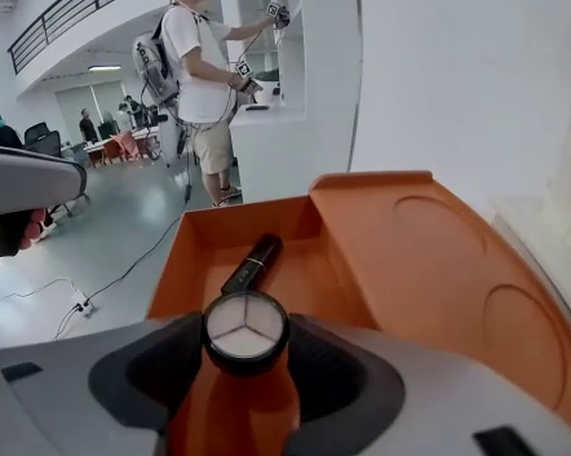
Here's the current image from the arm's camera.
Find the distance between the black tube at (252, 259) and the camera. 165 millimeters
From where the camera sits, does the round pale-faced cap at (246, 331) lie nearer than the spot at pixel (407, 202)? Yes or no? yes
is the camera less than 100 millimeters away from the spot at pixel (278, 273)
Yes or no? no
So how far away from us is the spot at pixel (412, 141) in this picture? 506 millimeters
